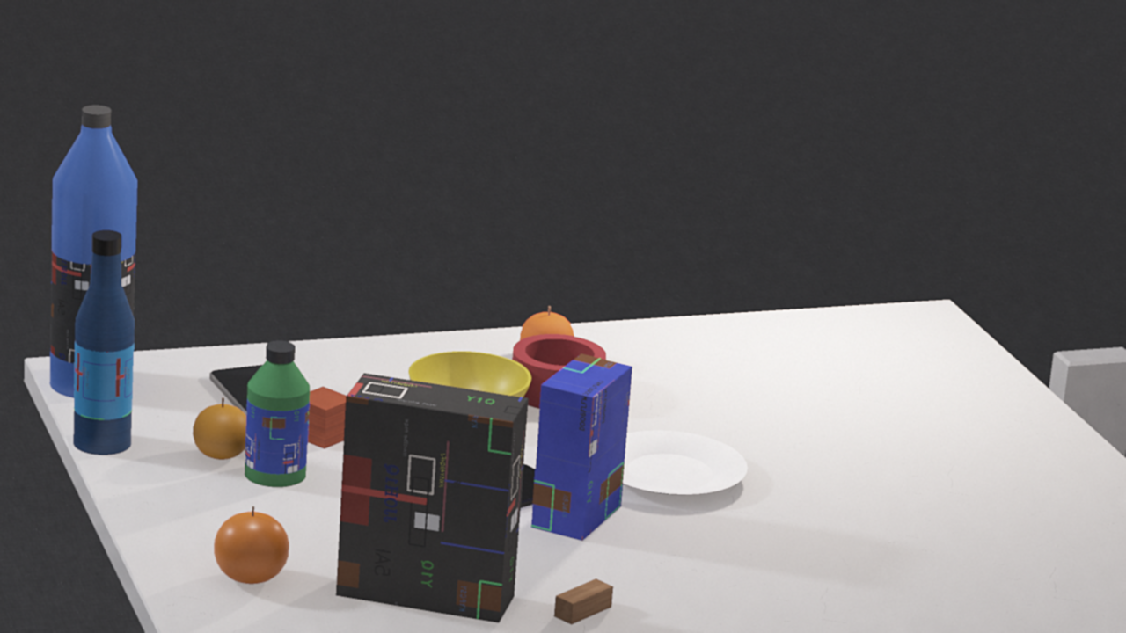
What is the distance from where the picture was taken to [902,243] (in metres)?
6.882

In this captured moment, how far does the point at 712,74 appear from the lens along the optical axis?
7774 mm

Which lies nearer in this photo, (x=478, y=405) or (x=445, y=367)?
(x=478, y=405)

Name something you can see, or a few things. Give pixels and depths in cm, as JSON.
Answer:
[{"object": "box", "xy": [431, 497], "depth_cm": 335.9}]

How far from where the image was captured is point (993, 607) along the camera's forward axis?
11.473 ft

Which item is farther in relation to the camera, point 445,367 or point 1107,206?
point 1107,206

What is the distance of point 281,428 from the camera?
3.614 meters

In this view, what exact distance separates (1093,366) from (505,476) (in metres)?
1.675

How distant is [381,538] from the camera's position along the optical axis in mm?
3387

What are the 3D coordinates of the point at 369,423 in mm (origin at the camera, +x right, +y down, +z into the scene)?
(-181, 100, 3347)

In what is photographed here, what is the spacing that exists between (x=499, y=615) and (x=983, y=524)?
1.878 feet

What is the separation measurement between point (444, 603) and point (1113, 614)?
25.91 inches

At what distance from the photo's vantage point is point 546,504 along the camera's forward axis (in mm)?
3574

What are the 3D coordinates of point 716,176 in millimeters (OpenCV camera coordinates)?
(307, -281, 7163)

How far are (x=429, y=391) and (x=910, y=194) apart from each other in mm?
3877

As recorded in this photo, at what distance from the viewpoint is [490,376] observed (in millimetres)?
3880

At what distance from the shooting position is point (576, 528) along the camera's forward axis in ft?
11.707
